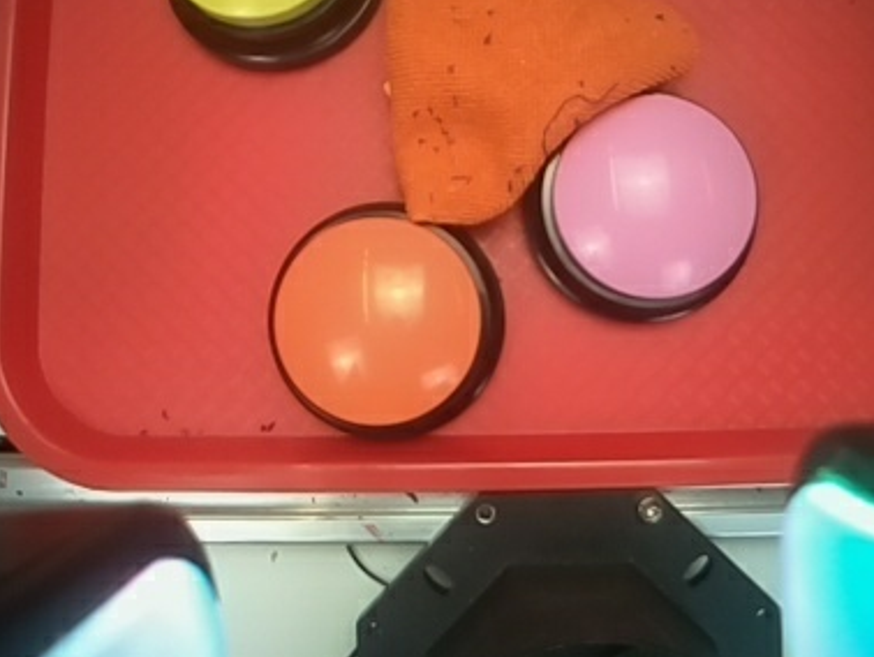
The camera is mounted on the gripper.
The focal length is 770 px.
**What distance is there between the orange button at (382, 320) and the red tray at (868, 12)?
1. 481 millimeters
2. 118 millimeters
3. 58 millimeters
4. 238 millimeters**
4

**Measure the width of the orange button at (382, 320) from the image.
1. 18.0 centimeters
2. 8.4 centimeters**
2

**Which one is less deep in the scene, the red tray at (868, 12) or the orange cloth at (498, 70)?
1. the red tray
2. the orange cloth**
2

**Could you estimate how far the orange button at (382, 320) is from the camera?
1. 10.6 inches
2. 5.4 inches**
1

